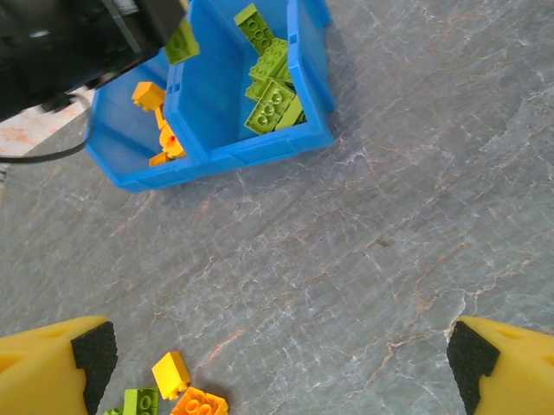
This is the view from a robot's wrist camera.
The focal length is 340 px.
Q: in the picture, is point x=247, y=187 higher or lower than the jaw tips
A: Higher
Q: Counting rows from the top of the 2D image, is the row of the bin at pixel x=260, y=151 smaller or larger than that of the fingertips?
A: Smaller
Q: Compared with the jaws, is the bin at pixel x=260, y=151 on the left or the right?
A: Left
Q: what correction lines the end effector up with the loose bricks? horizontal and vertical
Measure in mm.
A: Left by 118 millimeters, down by 259 millimeters
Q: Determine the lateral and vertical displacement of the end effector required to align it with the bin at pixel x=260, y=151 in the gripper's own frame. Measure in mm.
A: Left by 22 millimeters, down by 38 millimeters
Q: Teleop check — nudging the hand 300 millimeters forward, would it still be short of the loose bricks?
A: No
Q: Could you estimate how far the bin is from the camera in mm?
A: 374 millimeters
